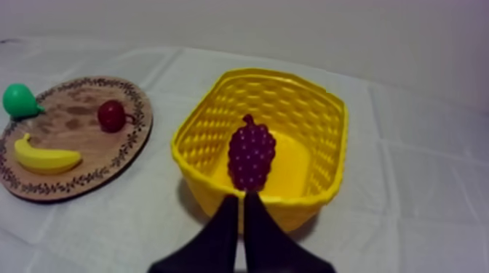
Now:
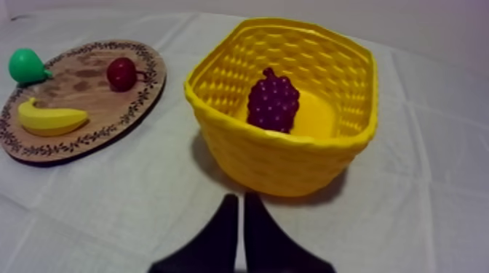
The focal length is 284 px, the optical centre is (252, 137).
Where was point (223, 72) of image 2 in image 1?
[206, 123]
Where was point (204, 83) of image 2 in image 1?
[188, 137]
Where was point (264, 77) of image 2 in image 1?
[244, 123]
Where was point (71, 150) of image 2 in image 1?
[68, 191]
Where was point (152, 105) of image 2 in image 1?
[141, 148]
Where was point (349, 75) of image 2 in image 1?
[323, 122]
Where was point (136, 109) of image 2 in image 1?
[126, 152]
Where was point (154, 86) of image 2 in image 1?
[142, 128]
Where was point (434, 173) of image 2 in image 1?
[403, 209]
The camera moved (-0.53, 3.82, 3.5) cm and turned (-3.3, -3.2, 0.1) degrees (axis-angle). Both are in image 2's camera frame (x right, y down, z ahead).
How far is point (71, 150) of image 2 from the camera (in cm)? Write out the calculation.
Same point in image 1: (68, 191)
Lens distortion: too large to triangulate
Depth: about 30.2 cm
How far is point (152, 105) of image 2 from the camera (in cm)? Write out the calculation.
Same point in image 1: (141, 148)
Lens distortion: too large to triangulate
Depth: about 38.3 cm
